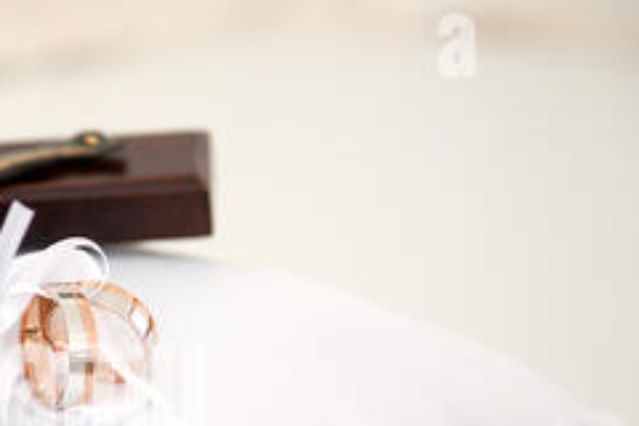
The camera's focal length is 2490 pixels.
A string stretched from the point at <627, 331> to the point at <400, 374> would measure 11 centimeters.
A string stretched from the point at <395, 283> to the pair of gold rings near <81, 342> would measure 15 centimeters.
In camera coordinates, the pair of gold rings near <81, 342> has a depth of 41 centimeters.
The point at <627, 331> is at a depth of 52 centimeters.
